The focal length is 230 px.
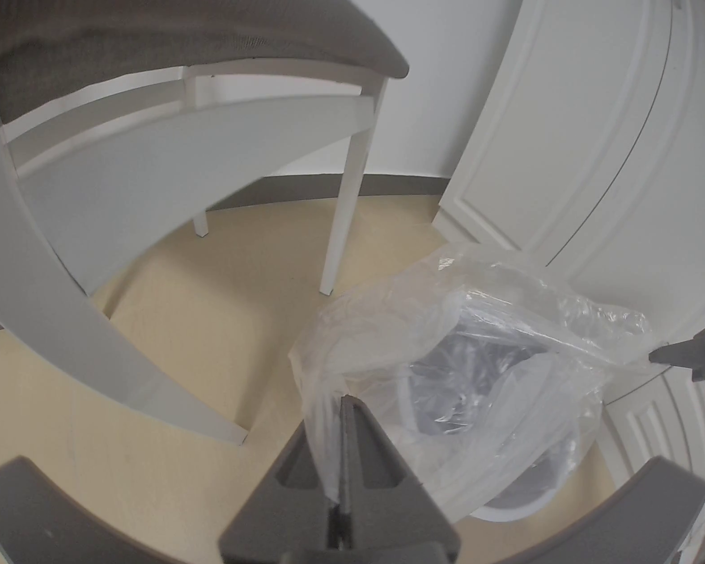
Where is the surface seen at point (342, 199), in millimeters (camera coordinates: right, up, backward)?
(-15, 136, -372)

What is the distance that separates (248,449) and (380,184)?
89.6cm

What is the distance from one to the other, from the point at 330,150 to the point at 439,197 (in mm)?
620

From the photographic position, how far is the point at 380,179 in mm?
839

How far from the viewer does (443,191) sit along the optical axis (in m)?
1.062

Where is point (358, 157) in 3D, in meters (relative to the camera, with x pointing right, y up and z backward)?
(0.011, 0.182, -0.315)

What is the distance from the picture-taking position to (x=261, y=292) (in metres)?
0.473

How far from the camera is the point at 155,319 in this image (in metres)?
0.363

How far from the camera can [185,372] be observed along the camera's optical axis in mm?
324

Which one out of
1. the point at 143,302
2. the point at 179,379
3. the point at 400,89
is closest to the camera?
the point at 179,379

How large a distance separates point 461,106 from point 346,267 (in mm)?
783

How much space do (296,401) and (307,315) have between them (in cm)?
17.1

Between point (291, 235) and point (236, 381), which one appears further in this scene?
point (291, 235)

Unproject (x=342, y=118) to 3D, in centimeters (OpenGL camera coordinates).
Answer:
(-0.7, 14.7, -18.1)

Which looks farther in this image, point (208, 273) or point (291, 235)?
point (291, 235)

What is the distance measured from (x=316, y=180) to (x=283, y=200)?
0.127 metres

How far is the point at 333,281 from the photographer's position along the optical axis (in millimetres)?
499

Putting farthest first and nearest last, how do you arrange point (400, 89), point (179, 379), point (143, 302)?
point (400, 89)
point (143, 302)
point (179, 379)

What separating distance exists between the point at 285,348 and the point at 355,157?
344mm

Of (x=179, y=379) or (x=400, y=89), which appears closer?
(x=179, y=379)

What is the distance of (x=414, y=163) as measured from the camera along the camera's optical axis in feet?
2.783

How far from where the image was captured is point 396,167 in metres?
0.825

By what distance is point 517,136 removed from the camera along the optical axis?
0.478m
